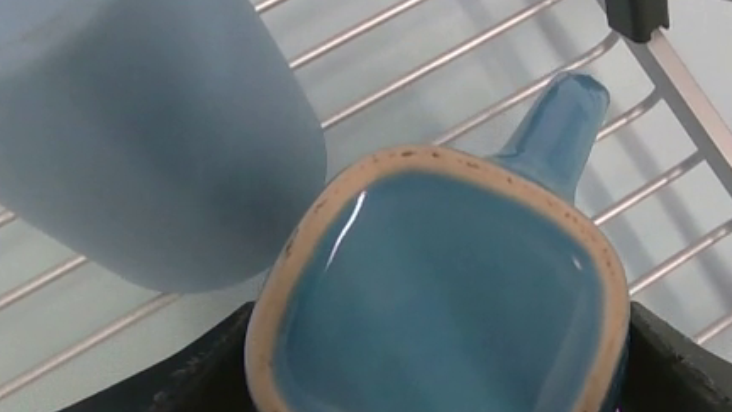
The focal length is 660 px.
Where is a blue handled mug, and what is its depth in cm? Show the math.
Position in the image: (436, 341)
Endpoints: (248, 336), (627, 297)
Size in the image = sqrt((627 - 248)**2 + (336 - 297)**2) = 381 px
Real size ~ 5.4 cm
Depth = focal length * real size / size in the image = 660 * 5.4 / 381 = 9.4 cm
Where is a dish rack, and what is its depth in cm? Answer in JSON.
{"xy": [424, 7], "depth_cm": 26.3}
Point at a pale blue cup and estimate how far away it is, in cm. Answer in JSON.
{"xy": [100, 82], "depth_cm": 10.4}
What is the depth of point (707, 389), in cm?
9.2
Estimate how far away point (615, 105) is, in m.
0.260
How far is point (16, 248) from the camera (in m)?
0.238
